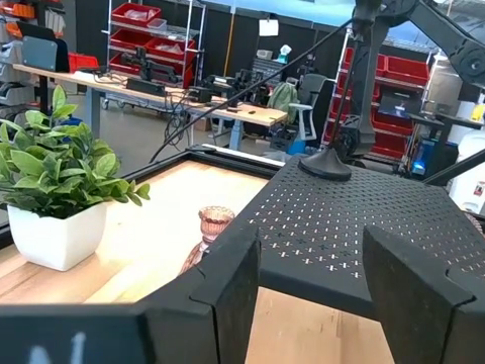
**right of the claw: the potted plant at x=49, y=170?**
No

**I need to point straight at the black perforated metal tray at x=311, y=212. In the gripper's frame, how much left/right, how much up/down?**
1.3 centimeters to the right / 6.3 centimeters down

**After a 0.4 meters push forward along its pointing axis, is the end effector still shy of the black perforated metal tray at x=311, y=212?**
No

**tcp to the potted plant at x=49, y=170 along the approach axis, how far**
18.4 centimeters

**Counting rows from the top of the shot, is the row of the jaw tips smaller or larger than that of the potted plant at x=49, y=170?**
Larger

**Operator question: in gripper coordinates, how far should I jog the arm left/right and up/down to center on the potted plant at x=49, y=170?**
22.4 centimeters to the left / 3.2 centimeters down

